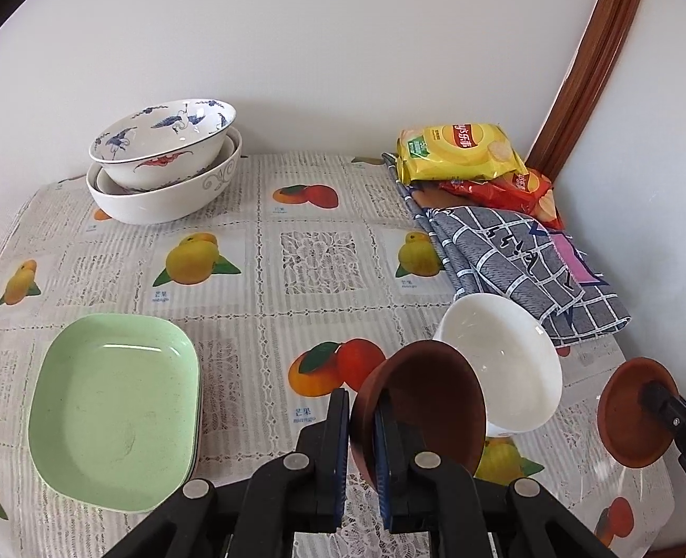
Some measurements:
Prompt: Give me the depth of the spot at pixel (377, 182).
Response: Along the camera's viewing axis, the spot at pixel (377, 182) is 18.1 inches out.

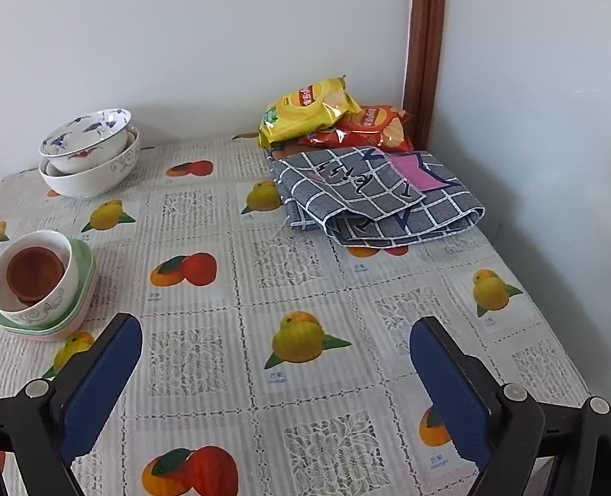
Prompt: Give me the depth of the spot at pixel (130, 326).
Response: Along the camera's viewing axis, the spot at pixel (130, 326) is 4.1 inches out.

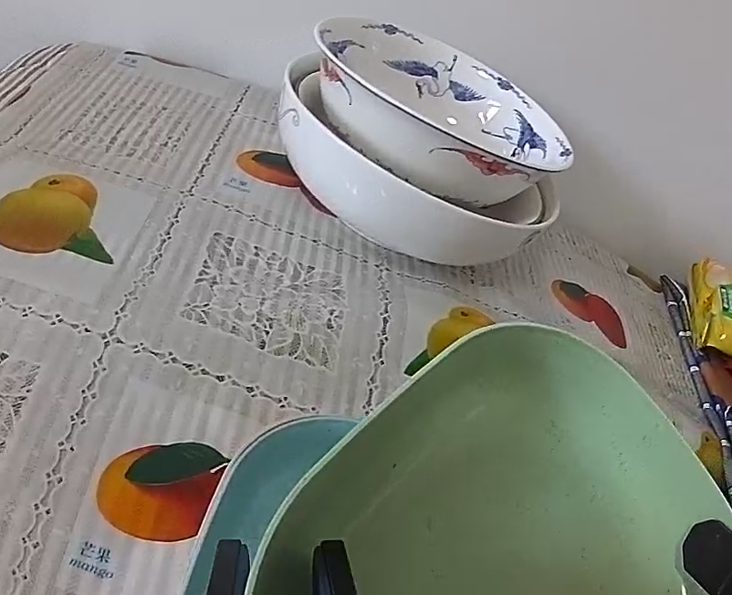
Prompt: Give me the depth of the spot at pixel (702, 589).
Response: Along the camera's viewing axis, the spot at pixel (702, 589) is 5.4 inches out.

